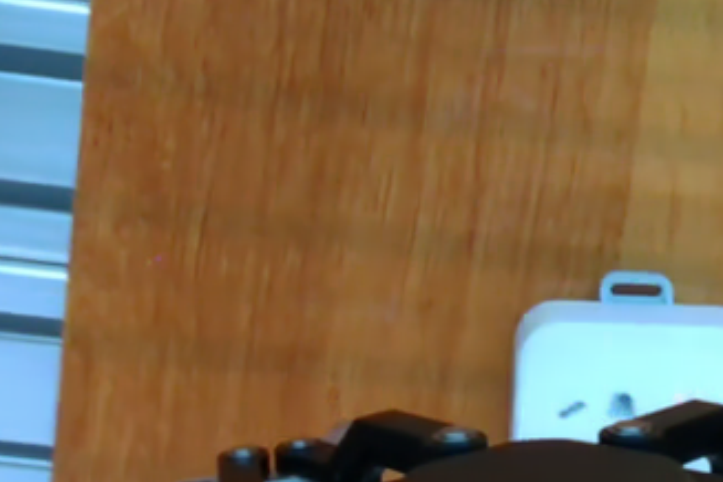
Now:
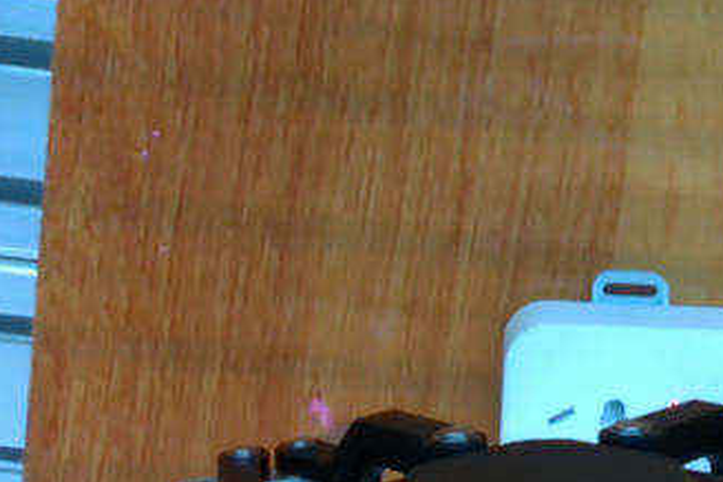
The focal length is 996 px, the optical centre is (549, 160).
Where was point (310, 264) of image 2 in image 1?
[331, 266]
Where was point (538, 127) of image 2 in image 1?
[549, 135]
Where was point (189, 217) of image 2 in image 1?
[214, 222]
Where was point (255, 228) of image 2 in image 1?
[278, 232]
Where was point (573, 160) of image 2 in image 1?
[583, 166]
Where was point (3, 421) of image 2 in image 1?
[25, 418]
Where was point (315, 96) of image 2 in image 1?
[336, 105]
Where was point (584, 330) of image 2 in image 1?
[593, 329]
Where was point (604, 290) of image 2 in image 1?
[612, 290]
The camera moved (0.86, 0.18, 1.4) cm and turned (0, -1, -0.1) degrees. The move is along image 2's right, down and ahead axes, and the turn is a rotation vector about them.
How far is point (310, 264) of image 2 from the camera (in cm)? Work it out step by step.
Same point in image 1: (331, 266)
Lens distortion: small
With the camera's turn undone = (331, 266) rotated by (0, 1, 0.1) degrees = (349, 265)
Parallax in x = 349 - 310 = 39 px
Pixels from centre = 349 - 549 = -200 px
Depth = (focal length * move right - pixels from centre * move ahead) / parallax = (996 * 0.86 - (-200) * 1.4) / 39 = (856.56 - (-280)) / 39 = 1136.56 / 39 = 29.1 cm
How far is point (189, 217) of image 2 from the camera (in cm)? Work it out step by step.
Same point in image 1: (214, 222)
Lens distortion: small
With the camera's turn undone = (214, 222) rotated by (0, 1, 0.1) degrees = (233, 221)
Parallax in x = 233 - 189 = 44 px
Pixels from centre = 233 - 549 = -316 px
Depth = (focal length * move right - pixels from centre * move ahead) / parallax = (996 * 0.86 - (-316) * 1.4) / 44 = (856.56 - (-442.4)) / 44 = 1298.96 / 44 = 29.5 cm
